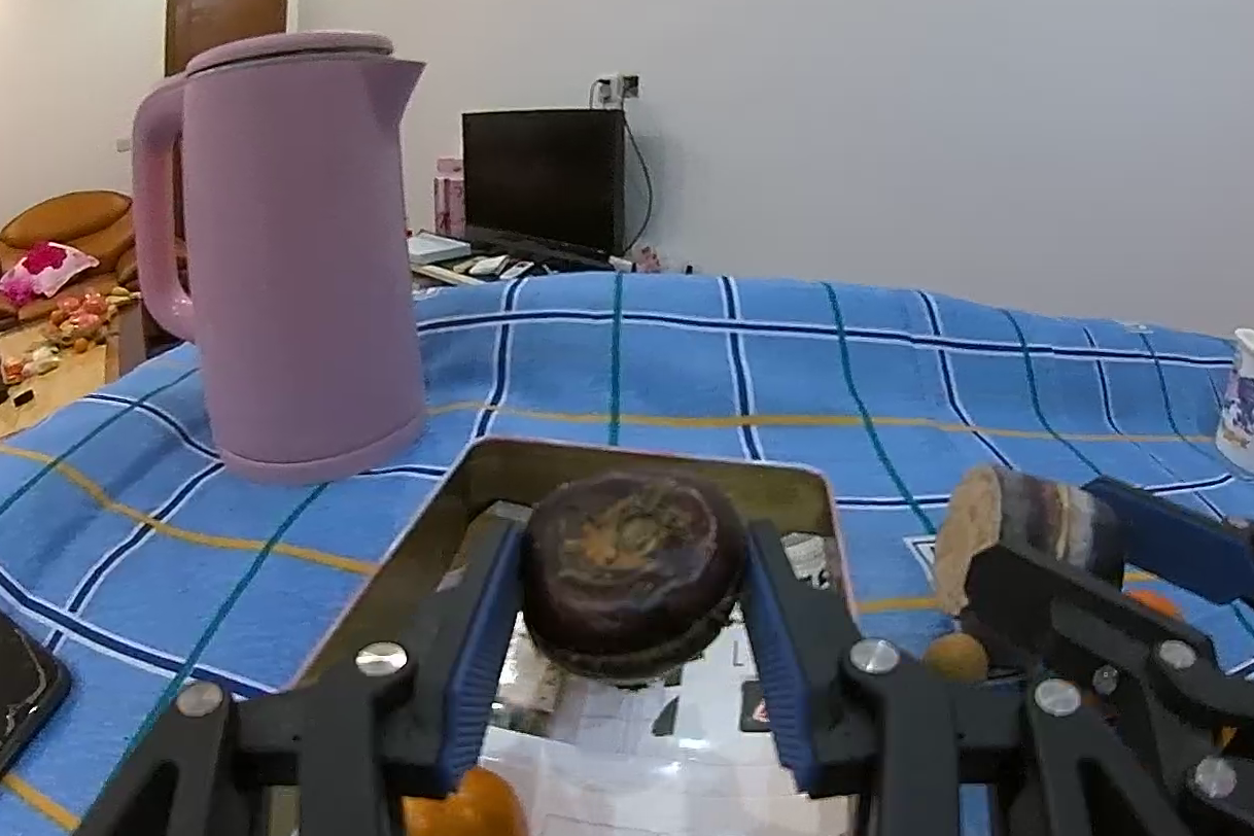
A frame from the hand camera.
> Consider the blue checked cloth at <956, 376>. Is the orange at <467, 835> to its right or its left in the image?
Left
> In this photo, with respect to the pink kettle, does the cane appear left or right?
Right
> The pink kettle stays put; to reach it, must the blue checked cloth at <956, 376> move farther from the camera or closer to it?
Closer
